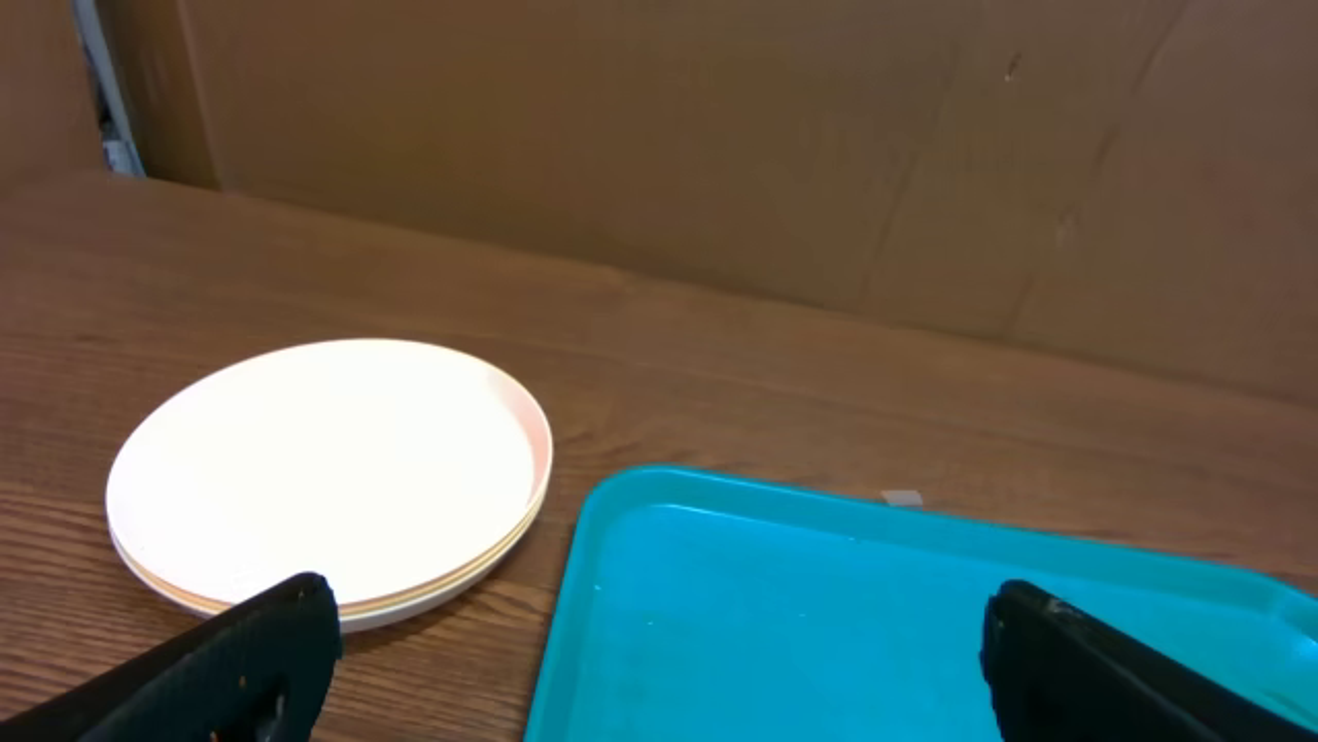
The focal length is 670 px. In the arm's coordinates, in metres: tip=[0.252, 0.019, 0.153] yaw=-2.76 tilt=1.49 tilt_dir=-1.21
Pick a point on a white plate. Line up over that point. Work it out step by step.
White plate: pixel (340, 462)
Spot straight below the gripper: below the image
Gap right in the image ≈ -0.135 m
Gap up in the image ≈ 0.205 m
Image right, in the arm's axes = (cos(yaw), sin(yaw)) = (cos(-2.76), sin(-2.76)) = (-0.928, -0.372)
Image up, in the arm's axes = (-sin(yaw), cos(yaw)) = (0.372, -0.928)
Move = gap right × image right + gap up × image up = -0.135 × (-0.928, -0.372) + 0.205 × (0.372, -0.928) = (0.202, -0.140) m
Goal = tip + move = (0.252, 0.019) + (0.202, -0.140) = (0.454, -0.121) m
Length of the move = √(0.202² + (-0.140)²) = 0.246 m
Lined up before moving (within 0.02 m)? 0.246 ≥ 0.02, so no
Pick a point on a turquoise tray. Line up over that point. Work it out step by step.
Turquoise tray: pixel (771, 611)
Spot straight below the gripper: below the image
Gap right in the image ≈ 0.082 m
Gap up in the image ≈ 0.142 m
Image right, in the arm's axes = (cos(yaw), sin(yaw)) = (cos(-2.76), sin(-2.76)) = (-0.928, -0.372)
Image up, in the arm's axes = (-sin(yaw), cos(yaw)) = (0.372, -0.928)
Move = gap right × image right + gap up × image up = 0.082 × (-0.928, -0.372) + 0.142 × (0.372, -0.928) = (-0.023, -0.162) m
Goal = tip + move = (0.252, 0.019) + (-0.023, -0.162) = (0.229, -0.143) m
Length of the move = √((-0.023)² + (-0.162)²) = 0.164 m
Lined up before moving (within 0.02 m)? 0.164 ≥ 0.02, so no
